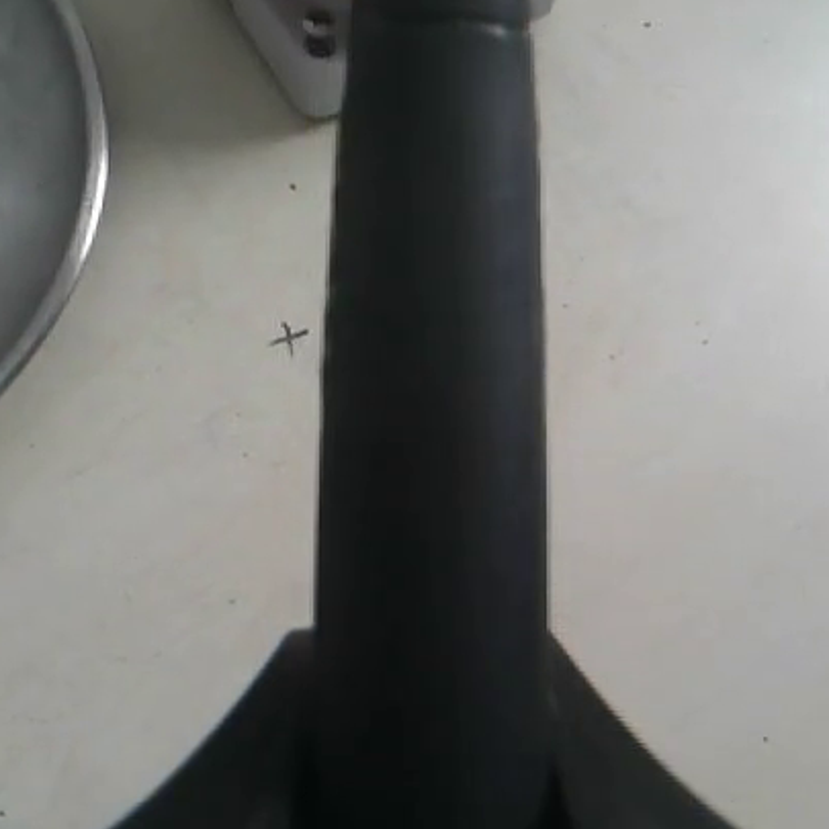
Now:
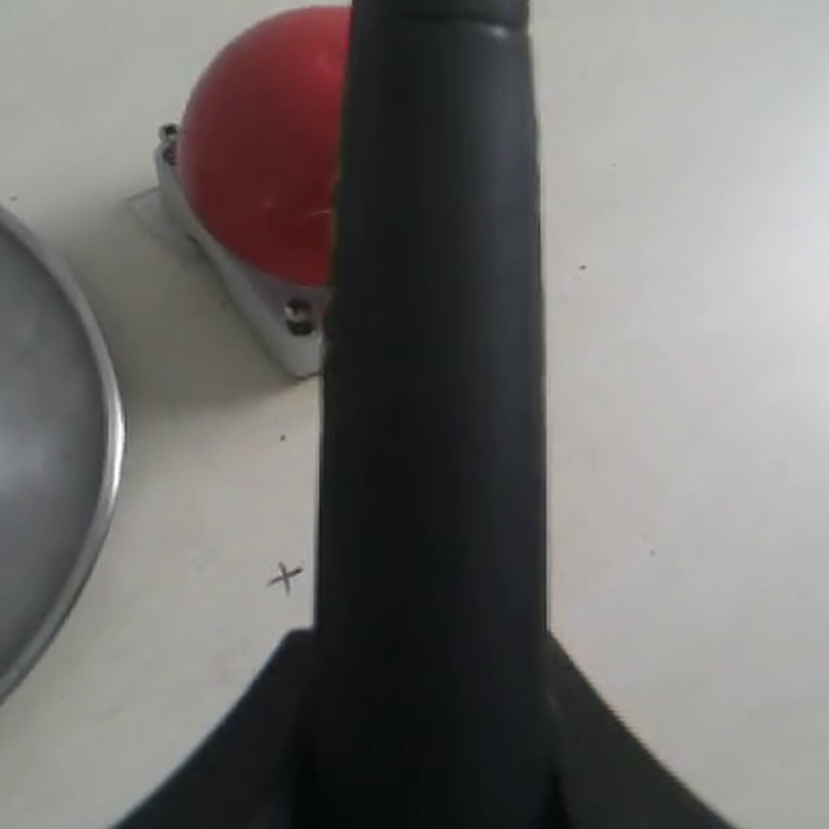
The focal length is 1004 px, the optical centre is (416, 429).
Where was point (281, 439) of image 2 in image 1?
[290, 187]
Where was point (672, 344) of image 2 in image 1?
[744, 119]
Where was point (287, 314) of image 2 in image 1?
[306, 28]
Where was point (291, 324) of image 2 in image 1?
[310, 41]
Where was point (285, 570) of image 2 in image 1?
[289, 330]
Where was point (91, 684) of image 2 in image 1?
[63, 435]
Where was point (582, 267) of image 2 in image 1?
[646, 25]
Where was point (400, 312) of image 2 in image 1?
moved
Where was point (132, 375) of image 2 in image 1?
[121, 104]
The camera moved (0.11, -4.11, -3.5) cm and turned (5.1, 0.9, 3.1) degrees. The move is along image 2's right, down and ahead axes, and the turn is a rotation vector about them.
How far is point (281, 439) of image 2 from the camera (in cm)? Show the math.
In image 1: (290, 187)
Lens distortion: small
Without the rotation = (290, 187) rotated by (-5.1, -0.9, -3.1) degrees = (266, 287)
Disparity in y = 287 - 439 = -152 px
Pixels from centre = 287 - 429 = -142 px
Depth = (focal length * move down - pixels from centre * move ahead) / disparity = (1004 * (-4.11) - (-142) * (-3.5)) / (-152) = (-4126.44 - 497) / (-152) = -4623.44 / (-152) = 30.4 cm
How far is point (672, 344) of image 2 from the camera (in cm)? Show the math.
In image 1: (744, 119)
Lens distortion: small
Without the rotation = (744, 119) rotated by (-5.1, -0.9, -3.1) degrees = (705, 200)
Disparity in y = 200 - 344 = -144 px
Pixels from centre = 200 - 429 = -229 px
Depth = (focal length * move down - pixels from centre * move ahead) / disparity = (1004 * (-4.11) - (-229) * (-3.5)) / (-144) = (-4126.44 - 801.5) / (-144) = -4927.94 / (-144) = 34.2 cm
